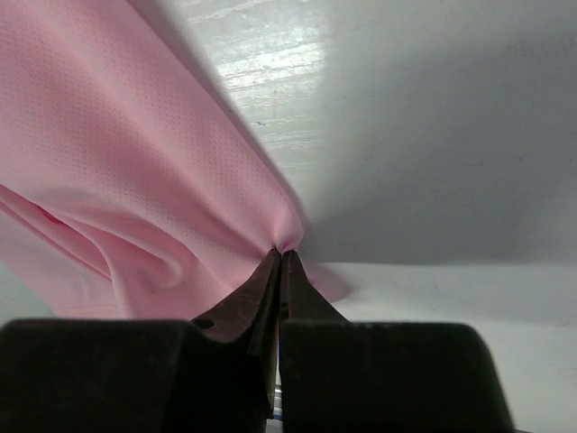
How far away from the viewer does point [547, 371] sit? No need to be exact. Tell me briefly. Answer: I'd estimate 6 inches.
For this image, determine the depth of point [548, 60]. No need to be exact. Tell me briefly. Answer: Estimated at 3 inches.
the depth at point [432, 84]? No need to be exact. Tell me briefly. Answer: The camera is 3 inches from point [432, 84].
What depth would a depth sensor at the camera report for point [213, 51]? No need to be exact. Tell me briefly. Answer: It's 4 inches away.
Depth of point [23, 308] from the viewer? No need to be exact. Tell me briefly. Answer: Its depth is about 12 inches.
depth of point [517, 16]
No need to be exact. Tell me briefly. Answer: Around 3 inches.
